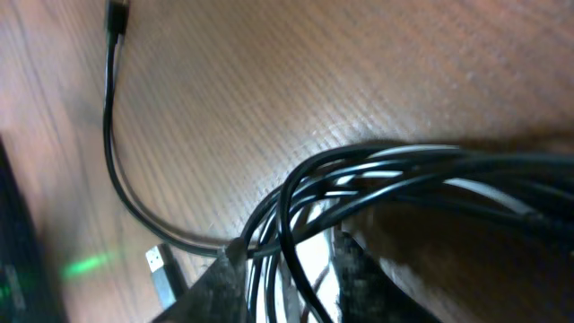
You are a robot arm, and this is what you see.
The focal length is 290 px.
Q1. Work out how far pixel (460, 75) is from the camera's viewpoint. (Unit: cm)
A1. Looks like 9cm.

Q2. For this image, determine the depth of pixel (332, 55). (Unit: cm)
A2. Roughly 11cm from the viewpoint.

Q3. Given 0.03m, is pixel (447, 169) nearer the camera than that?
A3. no

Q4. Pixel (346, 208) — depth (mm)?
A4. Roughly 88mm.

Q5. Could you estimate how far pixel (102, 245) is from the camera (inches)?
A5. About 9in from the camera.

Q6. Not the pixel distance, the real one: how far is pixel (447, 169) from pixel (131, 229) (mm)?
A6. Close to 191mm.

